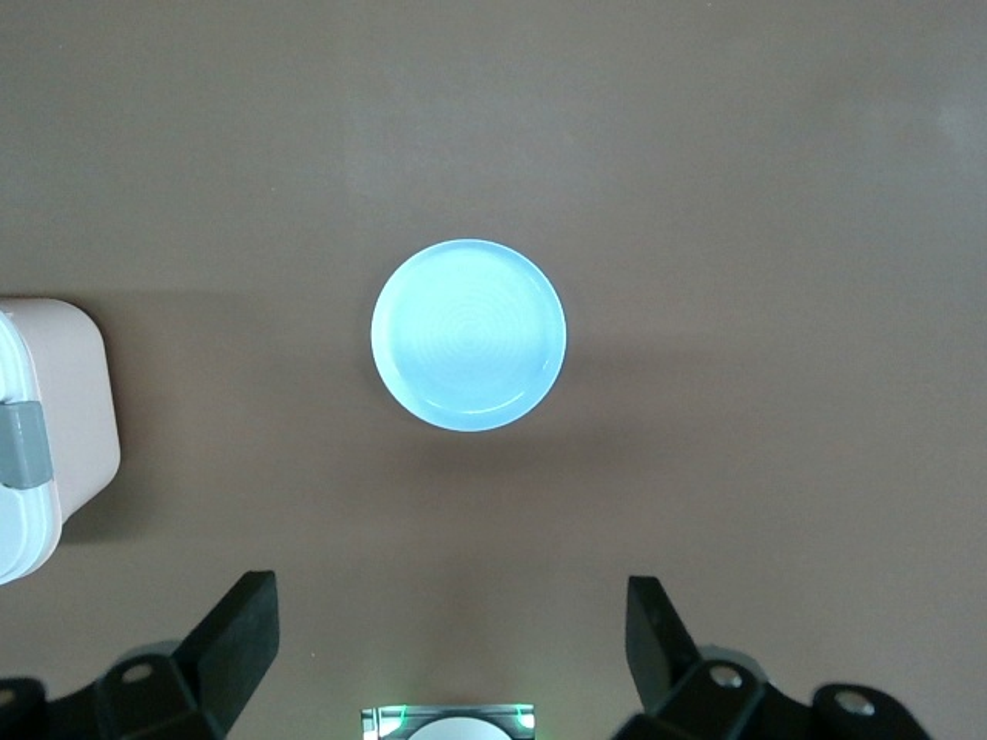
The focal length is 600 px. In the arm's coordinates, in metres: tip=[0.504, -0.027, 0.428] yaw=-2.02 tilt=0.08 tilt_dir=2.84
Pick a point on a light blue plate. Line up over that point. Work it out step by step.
Light blue plate: pixel (468, 332)
Where the gripper would land: (476, 348)
Gap right in the picture: about -0.008 m
Gap up in the picture: about 0.016 m
Picture right, in the arm's axes = (cos(yaw), sin(yaw)) = (cos(-2.02), sin(-2.02)) = (-0.434, -0.901)
Picture up, in the arm's axes = (-sin(yaw), cos(yaw)) = (0.901, -0.434)
Move = gap right * picture right + gap up * picture up = -0.008 * (-0.434, -0.901) + 0.016 * (0.901, -0.434) = (0.018, 0.000) m
New position = tip + move = (0.504, -0.027) + (0.018, 0.000) = (0.522, -0.027) m
Distance to move = sqrt(0.018^2 + 0.000^2) = 0.018 m
Lined up before the move (within 0.02 m)? 0.018 < 0.02, so yes
